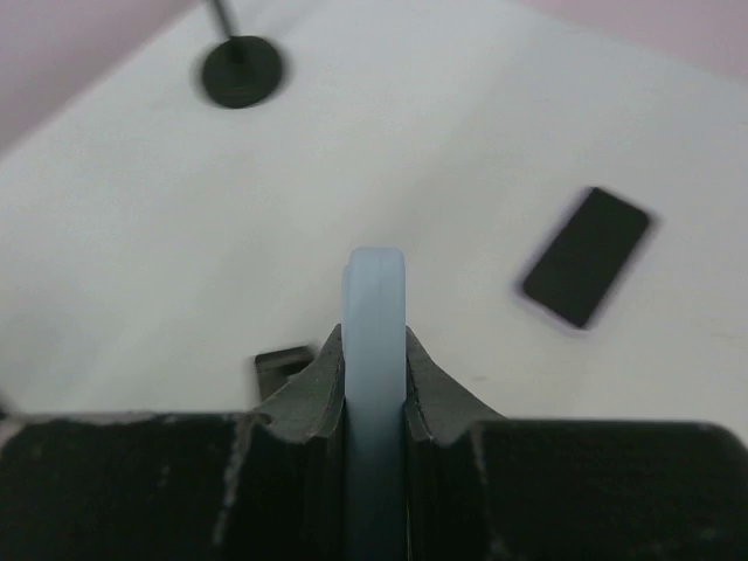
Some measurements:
breadth of the phone ... 61 mm.
depth at the phone ... 399 mm.
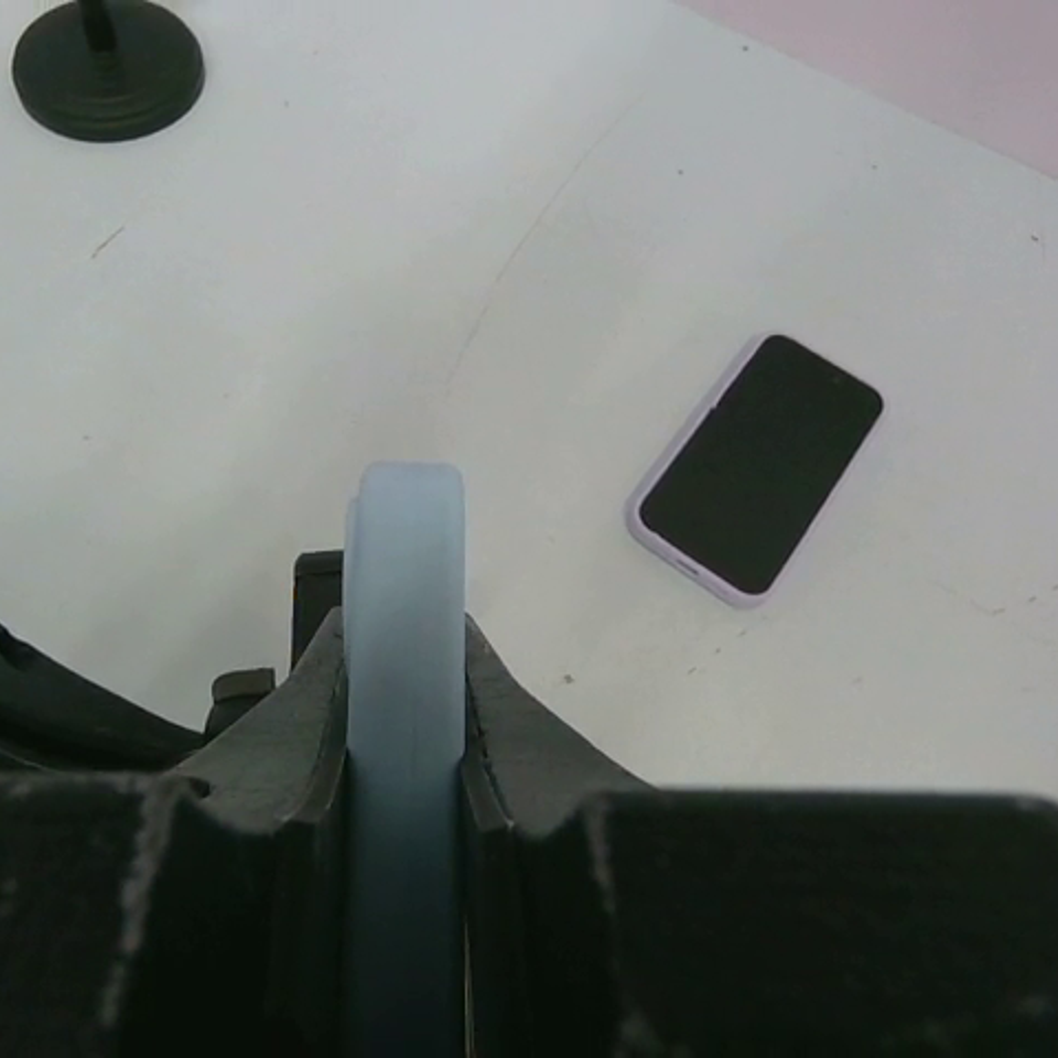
depth at the phone ... 412 mm.
